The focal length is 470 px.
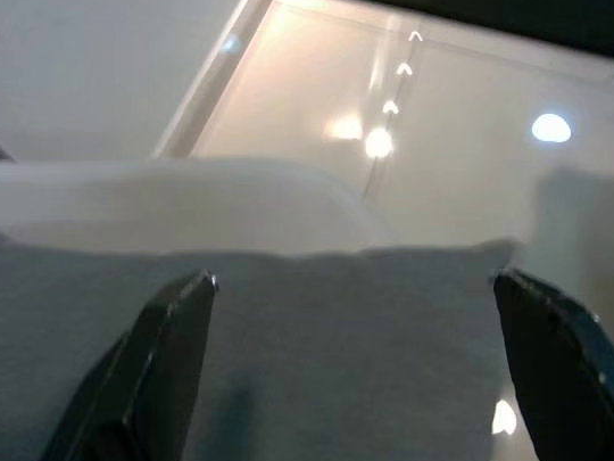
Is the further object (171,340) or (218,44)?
(218,44)

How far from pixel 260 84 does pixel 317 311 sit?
2.580ft

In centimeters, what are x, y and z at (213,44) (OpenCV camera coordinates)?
(-17.5, -34.4, 86.6)

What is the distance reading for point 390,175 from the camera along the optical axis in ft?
2.90

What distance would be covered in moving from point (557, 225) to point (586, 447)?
877 mm

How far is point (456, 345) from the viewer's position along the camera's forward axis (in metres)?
0.27

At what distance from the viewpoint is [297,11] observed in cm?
104.7

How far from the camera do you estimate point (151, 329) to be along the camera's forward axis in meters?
0.08

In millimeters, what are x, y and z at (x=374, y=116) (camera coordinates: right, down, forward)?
(135, -230, 936)

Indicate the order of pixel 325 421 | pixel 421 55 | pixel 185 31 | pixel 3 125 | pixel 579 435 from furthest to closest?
pixel 421 55 → pixel 185 31 → pixel 3 125 → pixel 325 421 → pixel 579 435

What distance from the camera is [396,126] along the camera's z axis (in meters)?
0.93

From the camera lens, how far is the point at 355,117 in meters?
0.94

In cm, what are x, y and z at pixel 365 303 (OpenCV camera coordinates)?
(3.5, 4.4, 27.9)

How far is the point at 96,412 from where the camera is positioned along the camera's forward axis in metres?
0.07

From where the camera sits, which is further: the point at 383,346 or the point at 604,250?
the point at 604,250

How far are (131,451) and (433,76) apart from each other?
1012 mm

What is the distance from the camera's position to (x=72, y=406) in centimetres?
6.9

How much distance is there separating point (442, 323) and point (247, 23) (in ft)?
2.82

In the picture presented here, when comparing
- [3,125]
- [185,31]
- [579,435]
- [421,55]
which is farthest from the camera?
[421,55]

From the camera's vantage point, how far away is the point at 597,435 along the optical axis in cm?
6.7

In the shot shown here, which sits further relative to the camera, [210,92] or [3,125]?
[210,92]

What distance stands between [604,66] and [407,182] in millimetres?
523

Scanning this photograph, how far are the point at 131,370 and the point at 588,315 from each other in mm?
77
